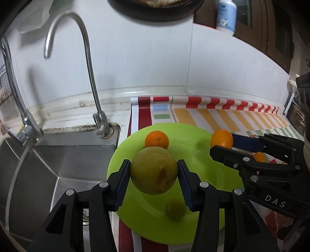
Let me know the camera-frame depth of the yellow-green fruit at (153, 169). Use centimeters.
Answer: 9.5
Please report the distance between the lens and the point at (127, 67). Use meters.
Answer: 0.264
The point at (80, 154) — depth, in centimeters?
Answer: 26.6
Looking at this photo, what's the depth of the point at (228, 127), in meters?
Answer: 0.277
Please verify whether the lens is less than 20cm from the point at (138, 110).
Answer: no
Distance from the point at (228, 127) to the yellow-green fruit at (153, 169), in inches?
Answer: 10.9
